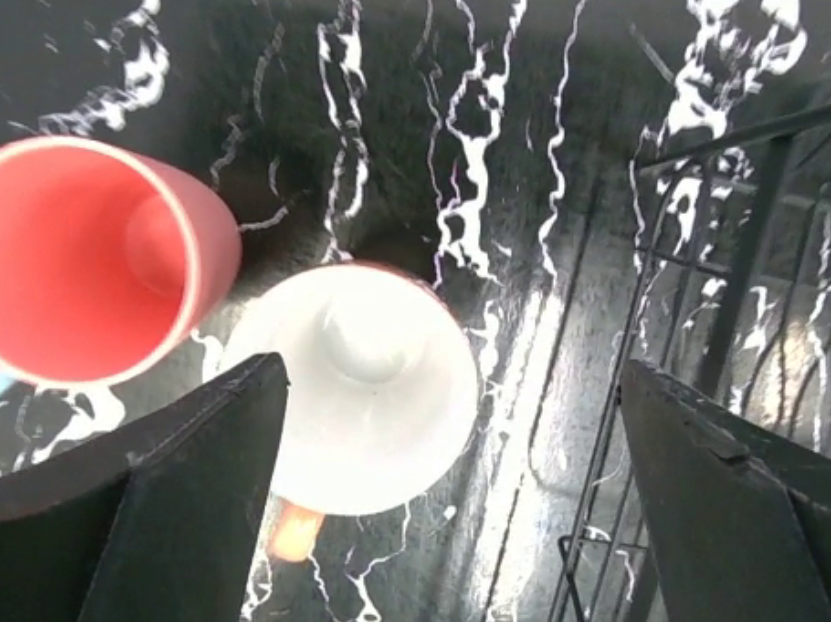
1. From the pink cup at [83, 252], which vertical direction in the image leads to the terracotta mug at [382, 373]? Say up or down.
down
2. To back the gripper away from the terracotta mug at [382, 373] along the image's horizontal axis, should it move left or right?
right
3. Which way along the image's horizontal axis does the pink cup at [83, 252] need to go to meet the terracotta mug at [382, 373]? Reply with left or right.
right
